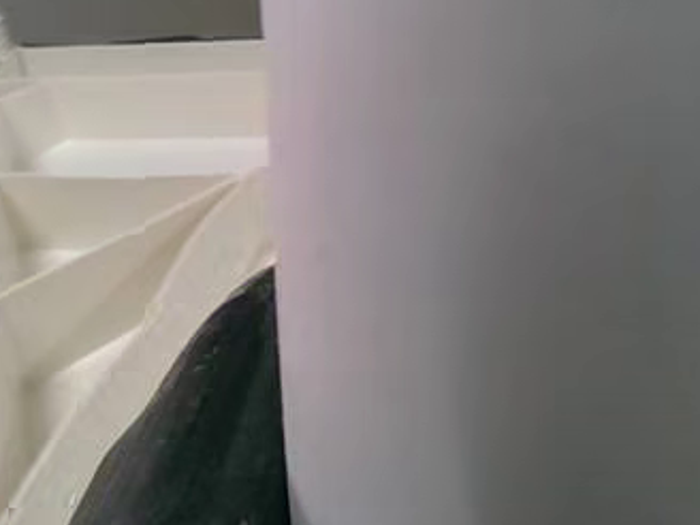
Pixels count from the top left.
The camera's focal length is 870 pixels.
the spot at pixel 257,370 distance to camera ... 7 cm
depth to the spot at pixel 199,348 ... 7 cm
the spot at pixel 154,432 to the spot at pixel 199,348 dist ... 1 cm
